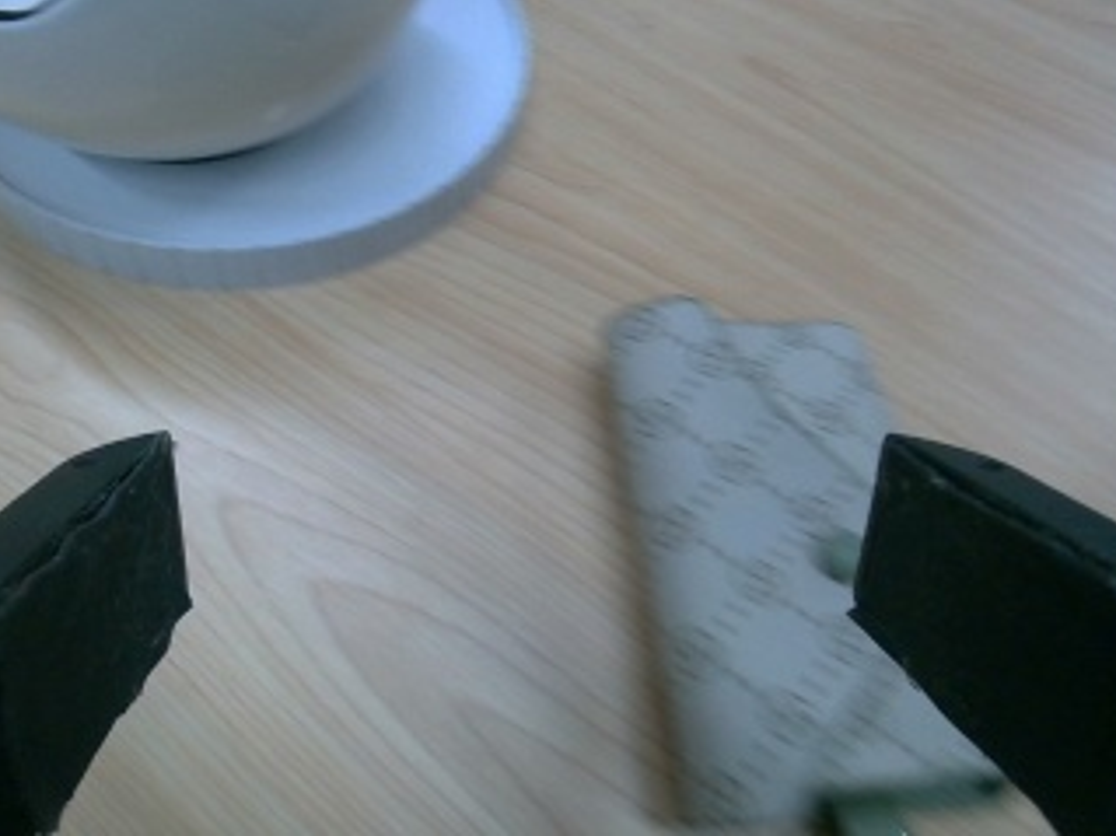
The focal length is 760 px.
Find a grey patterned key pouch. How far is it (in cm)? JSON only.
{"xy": [806, 722], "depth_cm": 12.9}
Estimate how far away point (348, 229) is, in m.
0.19
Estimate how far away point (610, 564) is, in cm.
16.7
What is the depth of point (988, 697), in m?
0.07
